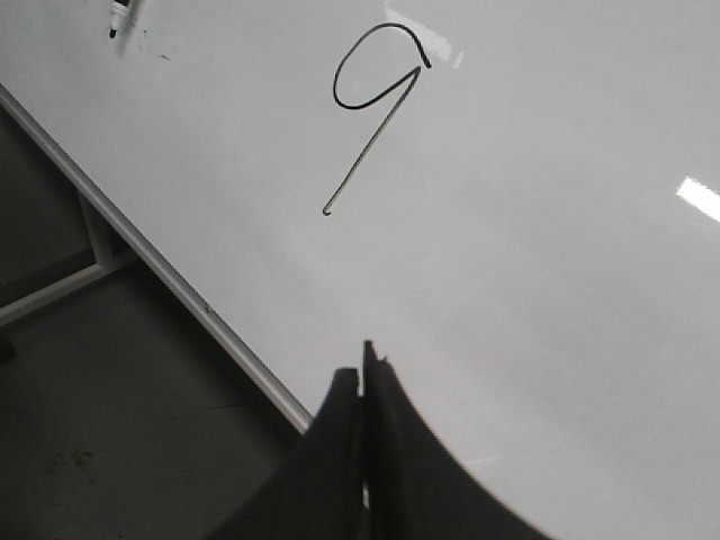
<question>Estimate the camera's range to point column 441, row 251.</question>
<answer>36.6 centimeters, roughly.</answer>
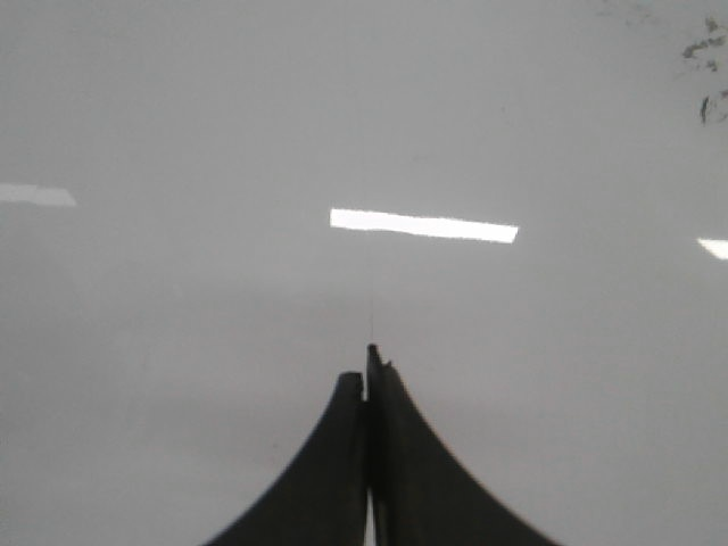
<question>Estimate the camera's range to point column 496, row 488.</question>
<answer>29.2 centimeters, roughly.</answer>
